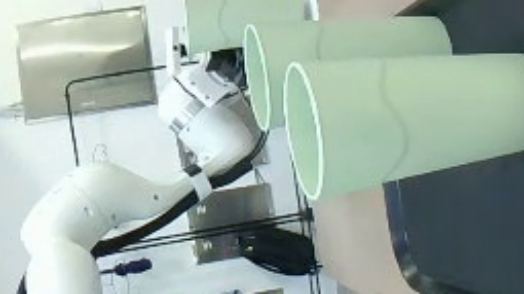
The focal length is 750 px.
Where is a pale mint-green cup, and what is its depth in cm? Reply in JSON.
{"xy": [370, 124], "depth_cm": 42.2}
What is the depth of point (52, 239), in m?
1.117
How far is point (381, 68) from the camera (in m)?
0.436
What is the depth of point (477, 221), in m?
0.592
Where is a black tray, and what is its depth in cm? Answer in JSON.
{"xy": [481, 229], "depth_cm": 58.3}
